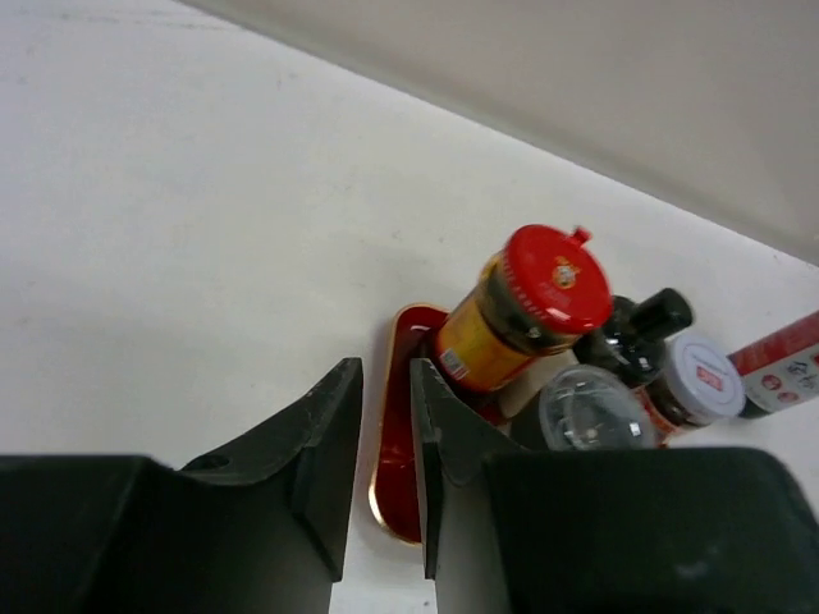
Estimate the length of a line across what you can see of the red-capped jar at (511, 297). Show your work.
True span ~ 6.0 cm
Edge pixels: (487, 264), (552, 355)
Apparent span = sqrt((552 - 487)**2 + (355 - 264)**2) = 112 px
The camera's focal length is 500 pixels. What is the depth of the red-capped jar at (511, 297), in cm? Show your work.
Depth = focal length * true span / apparent span = 500 * 6.0 / 112 = 26.8 cm
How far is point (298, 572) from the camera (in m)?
0.077
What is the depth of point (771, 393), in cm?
43.9
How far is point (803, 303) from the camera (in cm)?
65.1
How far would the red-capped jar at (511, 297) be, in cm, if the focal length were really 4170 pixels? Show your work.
Depth = focal length * true span / apparent span = 4170 * 6.0 / 112 = 223.4 cm
